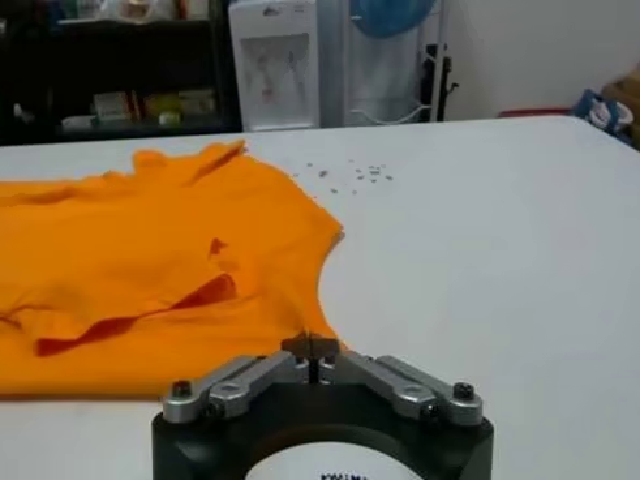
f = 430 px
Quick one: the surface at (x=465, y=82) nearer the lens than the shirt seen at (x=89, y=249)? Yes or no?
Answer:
No.
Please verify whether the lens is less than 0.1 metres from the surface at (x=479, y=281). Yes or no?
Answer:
No.
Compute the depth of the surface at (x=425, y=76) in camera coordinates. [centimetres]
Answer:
Around 180 centimetres.
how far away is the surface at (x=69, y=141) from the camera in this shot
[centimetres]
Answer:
Around 166 centimetres.
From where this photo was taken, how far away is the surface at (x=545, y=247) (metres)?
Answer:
Around 0.34 metres.
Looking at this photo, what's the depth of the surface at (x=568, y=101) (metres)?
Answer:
Around 2.00 metres.
